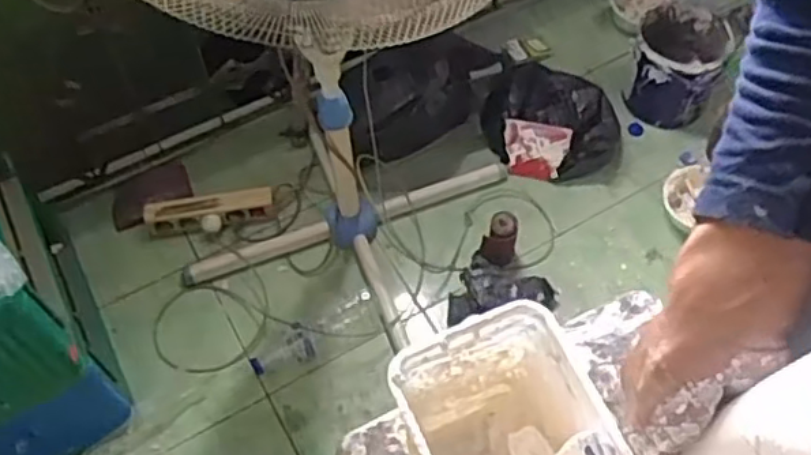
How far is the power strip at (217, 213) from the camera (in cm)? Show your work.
Opposite edges: (144, 223), (275, 204)
Real size ≈ 24.3 cm
Size in pixels = √((275 - 144)² + (223 - 204)²) = 132 px
Focal length ≈ 800 px
Distance from the camera = focal length · real size / size in pixels = 800 · 24.3 / 132 = 147.3 cm
